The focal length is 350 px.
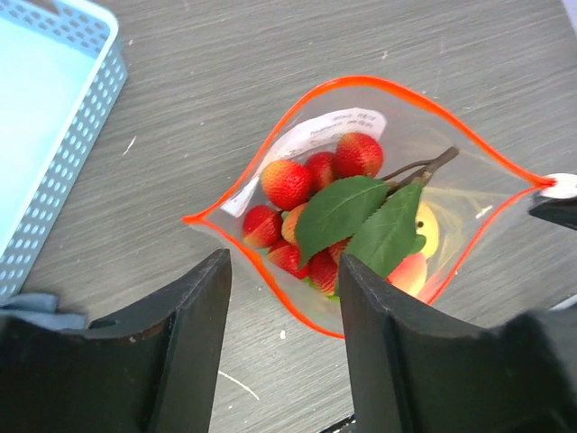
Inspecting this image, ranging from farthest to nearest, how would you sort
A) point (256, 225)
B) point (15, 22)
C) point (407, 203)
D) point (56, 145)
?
1. point (15, 22)
2. point (56, 145)
3. point (256, 225)
4. point (407, 203)

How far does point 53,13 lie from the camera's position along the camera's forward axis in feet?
1.113

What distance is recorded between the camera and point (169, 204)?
0.390 meters

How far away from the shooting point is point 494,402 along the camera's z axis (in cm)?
4.4

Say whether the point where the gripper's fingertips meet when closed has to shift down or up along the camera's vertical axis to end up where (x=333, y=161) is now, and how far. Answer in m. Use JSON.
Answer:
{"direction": "up", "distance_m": 0.060}

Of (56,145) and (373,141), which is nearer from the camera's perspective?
(373,141)

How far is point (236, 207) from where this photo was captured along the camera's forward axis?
0.850 feet

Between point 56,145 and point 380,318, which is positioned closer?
point 380,318

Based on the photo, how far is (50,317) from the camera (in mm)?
330

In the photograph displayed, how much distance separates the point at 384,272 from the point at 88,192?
0.319 m

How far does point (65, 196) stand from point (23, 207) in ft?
0.231

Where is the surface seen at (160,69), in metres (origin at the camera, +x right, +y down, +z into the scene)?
(-0.148, -0.173, 0.408)

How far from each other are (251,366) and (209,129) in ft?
0.891

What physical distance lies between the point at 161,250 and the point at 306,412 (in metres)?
0.241

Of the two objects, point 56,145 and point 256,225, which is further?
point 56,145

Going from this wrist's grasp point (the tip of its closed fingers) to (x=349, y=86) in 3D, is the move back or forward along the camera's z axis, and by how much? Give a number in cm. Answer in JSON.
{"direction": "forward", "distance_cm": 5.0}

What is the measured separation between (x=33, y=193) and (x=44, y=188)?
0.016m

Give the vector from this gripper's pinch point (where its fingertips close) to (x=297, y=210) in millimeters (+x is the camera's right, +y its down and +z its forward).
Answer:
(8, -23, 110)

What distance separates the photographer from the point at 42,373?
0.040 metres

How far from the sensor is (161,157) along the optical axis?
1.296 ft

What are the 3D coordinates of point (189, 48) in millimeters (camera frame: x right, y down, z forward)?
(-118, -202, 418)

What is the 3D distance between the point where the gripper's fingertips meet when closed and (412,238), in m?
0.113

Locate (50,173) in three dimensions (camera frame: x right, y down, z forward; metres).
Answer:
(-0.211, -0.039, 0.308)

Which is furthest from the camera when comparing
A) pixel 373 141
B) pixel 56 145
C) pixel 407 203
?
pixel 56 145

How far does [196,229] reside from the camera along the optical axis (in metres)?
0.390

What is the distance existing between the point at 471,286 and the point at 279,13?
0.428m

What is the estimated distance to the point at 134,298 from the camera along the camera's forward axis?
371 mm
